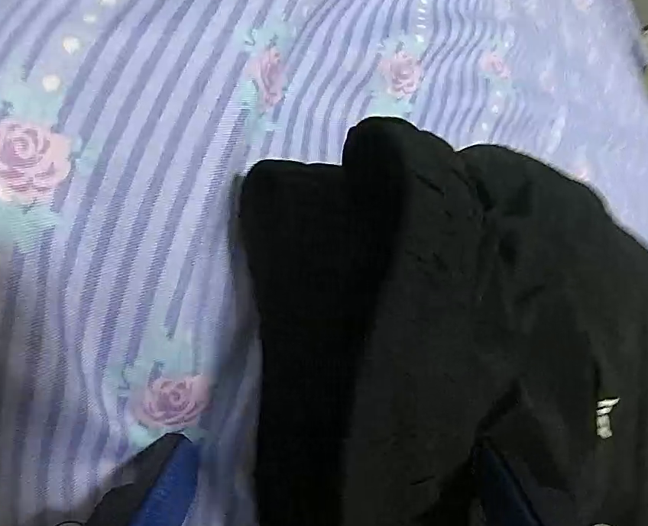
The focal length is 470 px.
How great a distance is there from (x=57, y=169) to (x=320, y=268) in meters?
0.058

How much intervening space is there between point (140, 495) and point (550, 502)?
2.97 inches

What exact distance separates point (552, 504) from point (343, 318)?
2.16 inches

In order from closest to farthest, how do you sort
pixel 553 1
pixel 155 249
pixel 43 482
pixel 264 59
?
1. pixel 43 482
2. pixel 155 249
3. pixel 264 59
4. pixel 553 1

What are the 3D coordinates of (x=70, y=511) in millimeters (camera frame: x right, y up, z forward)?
(-49, -45, 70)

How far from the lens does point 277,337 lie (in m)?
0.096

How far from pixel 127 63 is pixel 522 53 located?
0.218 meters

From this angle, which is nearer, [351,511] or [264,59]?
[351,511]

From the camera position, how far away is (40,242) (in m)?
0.078

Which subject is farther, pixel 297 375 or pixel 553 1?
pixel 553 1

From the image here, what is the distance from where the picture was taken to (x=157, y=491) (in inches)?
2.86

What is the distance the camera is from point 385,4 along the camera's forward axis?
0.159 m

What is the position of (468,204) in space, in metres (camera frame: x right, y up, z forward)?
(0.032, 0.014, 0.102)

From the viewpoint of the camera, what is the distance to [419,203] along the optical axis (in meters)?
0.090

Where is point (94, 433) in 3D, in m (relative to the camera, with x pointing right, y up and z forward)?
(-0.044, -0.031, 0.077)

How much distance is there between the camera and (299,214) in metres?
0.099

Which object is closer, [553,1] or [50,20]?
[50,20]

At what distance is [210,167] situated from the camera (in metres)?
0.103

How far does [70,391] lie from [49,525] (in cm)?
2.7

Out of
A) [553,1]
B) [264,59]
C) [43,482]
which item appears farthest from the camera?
[553,1]

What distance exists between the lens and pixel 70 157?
0.276 ft

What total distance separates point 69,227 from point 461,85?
0.156 m

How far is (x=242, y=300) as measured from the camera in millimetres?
102
